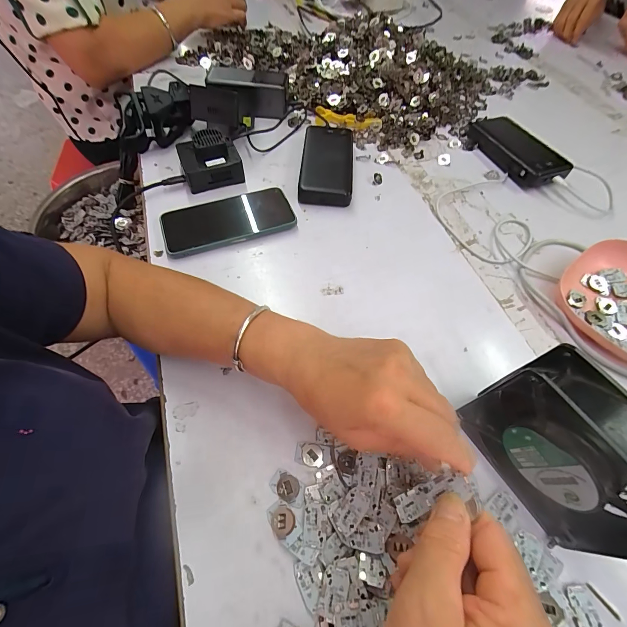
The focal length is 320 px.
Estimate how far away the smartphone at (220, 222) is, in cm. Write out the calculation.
Opposite edges: (163, 238), (291, 206)
Real size across the view ≈ 16.9 cm
Size in the image = √((291 - 163)² + (238 - 206)²) = 132 px
Depth = focal length × real size / size in the image = 320 × 16.9 / 132 = 41.0 cm
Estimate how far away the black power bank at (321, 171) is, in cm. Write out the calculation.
Opposite edges: (325, 126), (325, 206)
Real size across the view ≈ 11.8 cm
Size in the image = 206 - 126 = 80 px
Depth = focal length × real size / size in the image = 320 × 11.8 / 80 = 47.2 cm
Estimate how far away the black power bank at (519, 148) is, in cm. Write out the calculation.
Opposite edges: (479, 119), (563, 178)
Real size across the view ≈ 16.2 cm
Size in the image = √((563 - 479)² + (178 - 119)²) = 103 px
Depth = focal length × real size / size in the image = 320 × 16.2 / 103 = 50.3 cm
